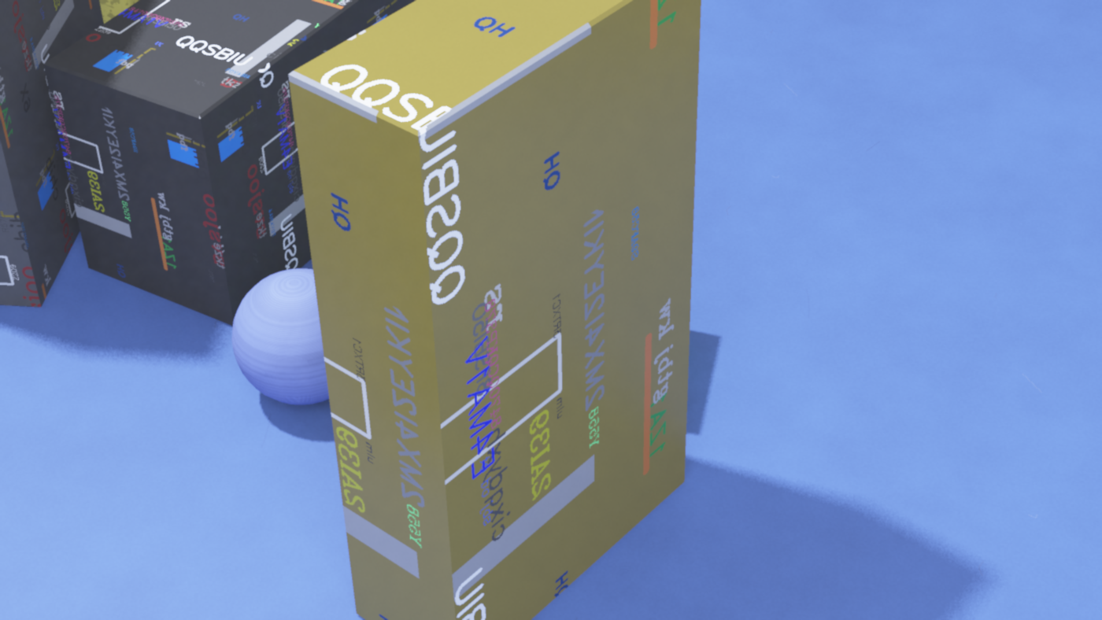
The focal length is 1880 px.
Question: how far is the box located at (194, 140) from point (625, 430) in real life
Use cm.
Answer: 15.6

Question: distance point (444, 549) and the ball located at (282, 338)
Use cm.
Answer: 11.1

Question: Between point (444, 549) and point (229, 64), how much farther out is the latter in cm?
Answer: 11.3

